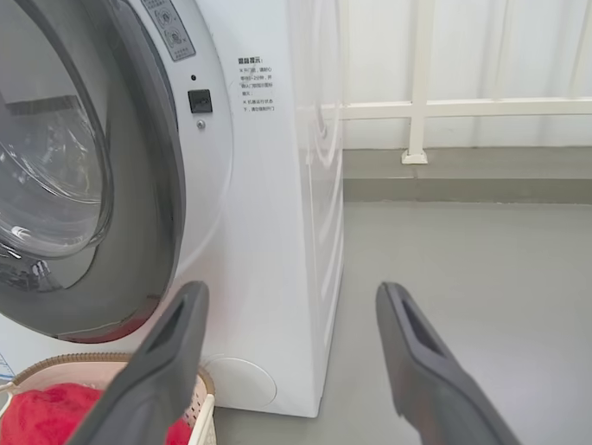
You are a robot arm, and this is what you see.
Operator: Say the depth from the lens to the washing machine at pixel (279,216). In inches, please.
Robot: Somewhere near 17.7 in.
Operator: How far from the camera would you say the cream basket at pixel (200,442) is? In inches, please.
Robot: 17.3 in or so.
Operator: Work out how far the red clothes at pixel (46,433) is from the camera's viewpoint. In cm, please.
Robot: Around 46.9 cm.
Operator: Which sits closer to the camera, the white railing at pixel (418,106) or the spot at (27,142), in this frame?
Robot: The spot at (27,142) is nearer the lens.
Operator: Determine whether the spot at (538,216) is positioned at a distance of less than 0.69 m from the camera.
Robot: no
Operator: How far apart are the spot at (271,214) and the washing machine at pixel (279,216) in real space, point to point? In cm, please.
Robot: Approximately 0.9 cm.
